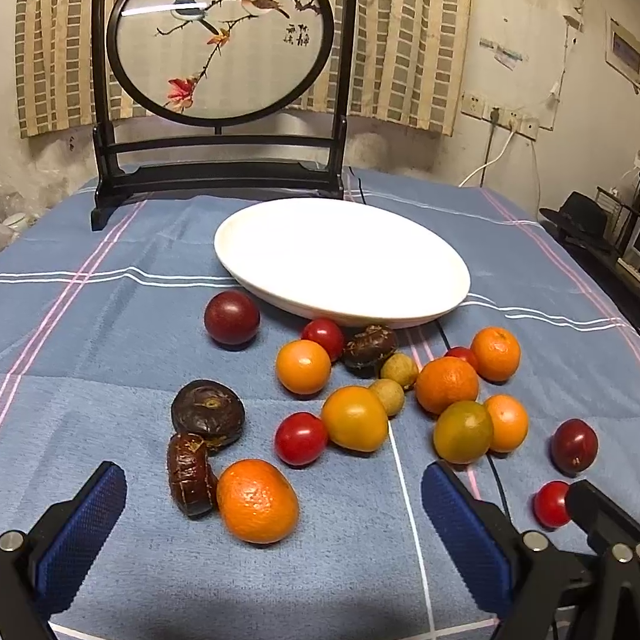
Q1. Which is it for the orange located at 257,501 to reach the white plate located at 447,283: farther from the camera, or closer to it?
A1. Farther.

Q2. quick one: does the brown fruit located at 190,475 move right or left to get to the white plate located at 447,283?
A2. Right.

Q3. Quick one: in the image, is the orange located at 257,501 right of the white plate located at 447,283 or left of it?
A3. Left.

Q4. Robot gripper fingers open to 1 centimetre: is the brown fruit located at 190,475 too wide to fit between them?
A4. Yes.

Q5. The white plate located at 447,283 doesn't move. Which direction in the frame, up or down, does the orange located at 257,501 have to travel to reach it?
A5. Up.

Q6. Hey, in this wrist-cam shot, is the white plate located at 447,283 down or up from the brown fruit located at 190,475?
A6. Up.

